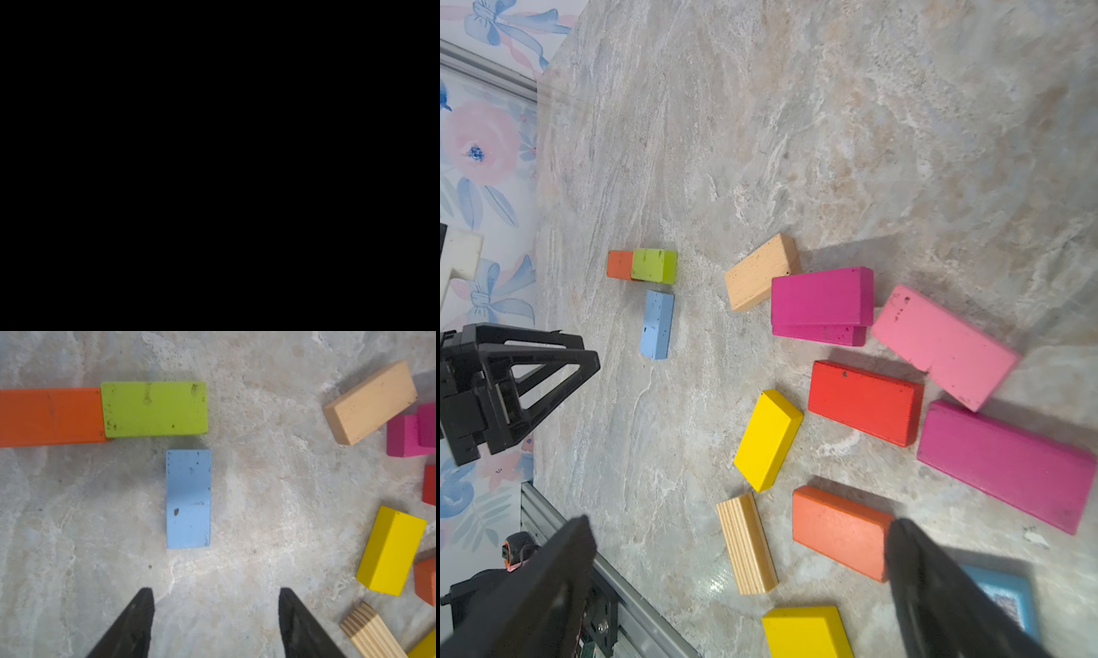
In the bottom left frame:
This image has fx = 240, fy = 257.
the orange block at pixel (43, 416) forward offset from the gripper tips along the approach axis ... 6.7 cm
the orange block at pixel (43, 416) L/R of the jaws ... left
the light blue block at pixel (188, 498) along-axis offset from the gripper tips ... 6.2 cm
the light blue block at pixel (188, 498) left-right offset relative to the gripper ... left: 1.7 cm
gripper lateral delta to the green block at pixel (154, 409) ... left: 3.7 cm
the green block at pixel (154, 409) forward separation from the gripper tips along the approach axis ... 7.6 cm
